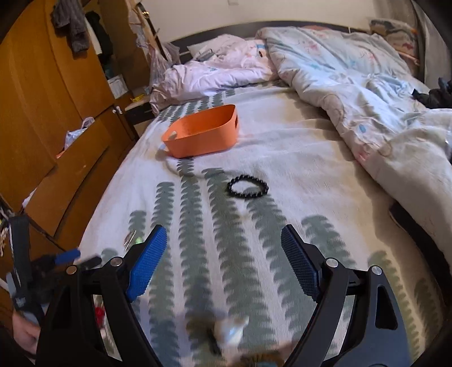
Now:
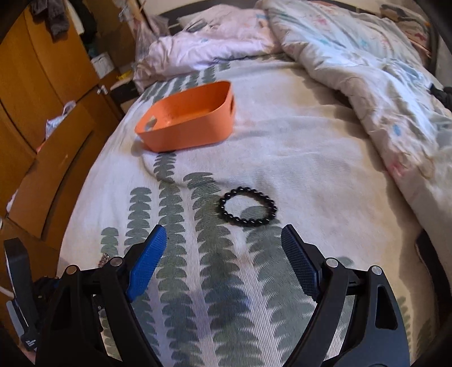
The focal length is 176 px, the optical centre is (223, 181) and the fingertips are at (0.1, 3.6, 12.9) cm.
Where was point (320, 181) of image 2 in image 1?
[300, 169]
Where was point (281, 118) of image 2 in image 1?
[273, 130]
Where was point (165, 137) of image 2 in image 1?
[185, 145]
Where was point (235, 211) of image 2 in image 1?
[238, 190]
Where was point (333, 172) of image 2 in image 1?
[310, 163]
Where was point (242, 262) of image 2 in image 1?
[244, 218]
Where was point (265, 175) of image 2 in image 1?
[260, 166]
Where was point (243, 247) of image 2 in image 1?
[244, 210]
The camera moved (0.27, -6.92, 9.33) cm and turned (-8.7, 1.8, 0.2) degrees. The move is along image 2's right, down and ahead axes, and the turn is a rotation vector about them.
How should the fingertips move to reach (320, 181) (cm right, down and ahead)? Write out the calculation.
Same point in image 1: (300, 169)
Lens distortion: noticeable, but triangulation still works here
Without the rotation = (300, 169) rotated by (8.7, -1.8, -0.2) degrees = (295, 142)
Disparity in y = 142 − 181 = -39 px
Pixels from centre = 142 − 181 = -39 px
Depth = (focal length × move down − pixels from centre × move ahead) / disparity = (176 × (-6.92) − (-39) × 9.33) / (-39) = (-1217.92 − (-363.87)) / (-39) = -854.05 / (-39) = 21.9 cm
Right of the camera ≈ 13.7 cm
Down from the camera ≈ 0.0 cm
Offset = (right, down, depth) − fingertips = (13.7, 0.0, 21.9) − (0.1, 3.6, 12.9) = (13.6, -3.6, 9.0) cm
Is that point where the fingertips would close? no
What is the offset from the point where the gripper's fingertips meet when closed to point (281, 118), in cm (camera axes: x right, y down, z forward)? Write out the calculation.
Same point in image 1: (273, 130)
Lens distortion: too large to triangulate
Estimated depth ≈ 29.7 cm
Right of the camera ≈ 10.7 cm
Down from the camera ≈ -11.7 cm
Offset = (right, down, depth) − fingertips = (10.7, -11.7, 29.7) − (0.1, 3.6, 12.9) = (10.6, -15.3, 16.8) cm
Is that point where the fingertips would close? no
